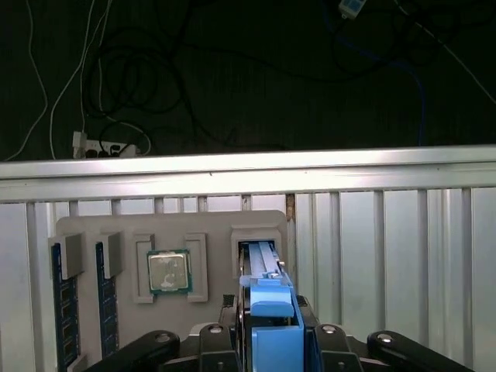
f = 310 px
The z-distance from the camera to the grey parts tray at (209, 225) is 27 centimetres.
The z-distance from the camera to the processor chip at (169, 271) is 26 centimetres.
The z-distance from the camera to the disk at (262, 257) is 19 centimetres.
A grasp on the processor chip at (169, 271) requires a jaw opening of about 4 centimetres.
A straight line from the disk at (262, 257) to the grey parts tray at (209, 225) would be 9 centimetres long.
